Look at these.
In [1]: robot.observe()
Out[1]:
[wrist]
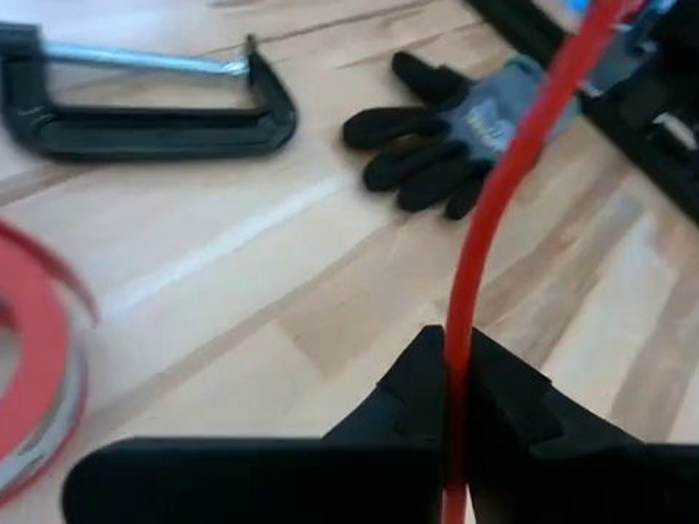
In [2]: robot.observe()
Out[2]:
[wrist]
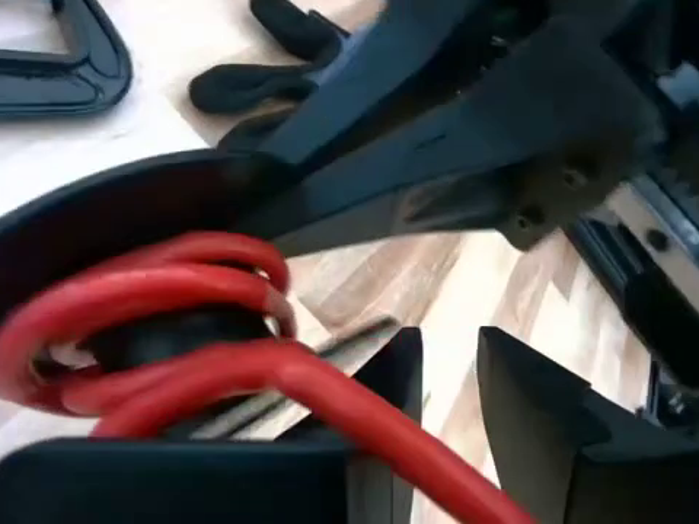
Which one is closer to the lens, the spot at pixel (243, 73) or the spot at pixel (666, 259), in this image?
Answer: the spot at pixel (666, 259)
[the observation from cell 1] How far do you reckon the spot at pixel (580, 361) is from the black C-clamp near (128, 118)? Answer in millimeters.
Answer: ~306 mm
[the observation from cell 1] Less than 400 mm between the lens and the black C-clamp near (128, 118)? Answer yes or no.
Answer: yes
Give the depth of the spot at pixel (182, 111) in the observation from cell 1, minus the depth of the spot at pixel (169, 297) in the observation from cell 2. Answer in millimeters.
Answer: 201 mm
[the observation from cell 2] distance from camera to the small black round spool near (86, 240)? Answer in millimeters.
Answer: ~70 mm
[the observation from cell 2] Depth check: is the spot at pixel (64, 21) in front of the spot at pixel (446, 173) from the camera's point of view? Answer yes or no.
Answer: no
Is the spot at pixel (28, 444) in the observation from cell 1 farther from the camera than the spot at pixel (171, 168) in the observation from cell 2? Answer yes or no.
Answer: yes
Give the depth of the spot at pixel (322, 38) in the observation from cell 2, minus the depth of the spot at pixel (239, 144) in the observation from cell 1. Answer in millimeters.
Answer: 45 mm
